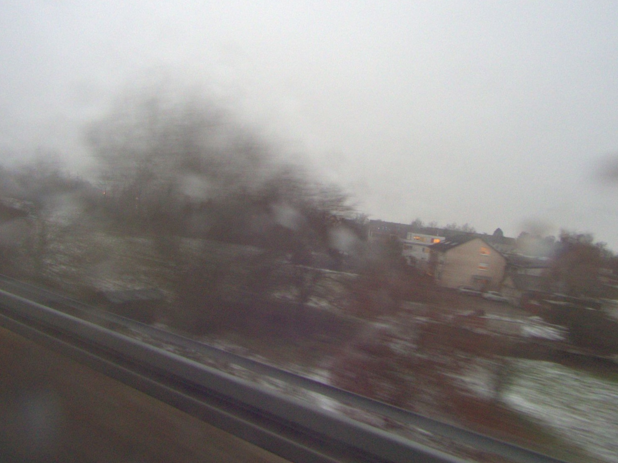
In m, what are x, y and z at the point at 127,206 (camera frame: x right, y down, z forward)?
(-4.29, -0.56, 9.49)

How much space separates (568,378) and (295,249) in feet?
107

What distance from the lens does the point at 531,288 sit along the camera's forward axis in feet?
76.7

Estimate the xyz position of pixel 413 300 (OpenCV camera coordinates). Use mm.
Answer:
(2938, 1874, 11621)

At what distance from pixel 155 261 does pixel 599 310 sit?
144 ft

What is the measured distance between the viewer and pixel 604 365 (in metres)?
38.4

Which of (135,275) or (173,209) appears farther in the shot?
(135,275)

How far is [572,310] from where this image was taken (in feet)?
130

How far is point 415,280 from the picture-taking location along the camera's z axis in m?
11.9

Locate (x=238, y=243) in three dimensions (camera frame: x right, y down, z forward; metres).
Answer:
(-1.62, 0.27, 9.26)

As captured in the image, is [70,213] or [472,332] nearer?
[472,332]

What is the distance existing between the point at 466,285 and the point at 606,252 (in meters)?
38.9

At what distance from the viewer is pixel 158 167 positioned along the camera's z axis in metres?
10.2

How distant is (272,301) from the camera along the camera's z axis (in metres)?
11.6

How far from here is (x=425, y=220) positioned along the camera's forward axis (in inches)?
515

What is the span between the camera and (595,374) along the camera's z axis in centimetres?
3568

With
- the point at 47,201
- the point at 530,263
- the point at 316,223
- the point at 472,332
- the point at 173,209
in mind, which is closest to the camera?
the point at 173,209

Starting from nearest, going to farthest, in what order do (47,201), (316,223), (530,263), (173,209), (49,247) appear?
(173,209) → (316,223) → (49,247) → (47,201) → (530,263)

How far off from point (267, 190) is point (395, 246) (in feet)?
13.7

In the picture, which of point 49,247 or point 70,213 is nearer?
point 49,247

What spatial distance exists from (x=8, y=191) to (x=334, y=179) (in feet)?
56.4

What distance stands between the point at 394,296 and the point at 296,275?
3042 mm

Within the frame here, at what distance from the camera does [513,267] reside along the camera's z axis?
2484cm
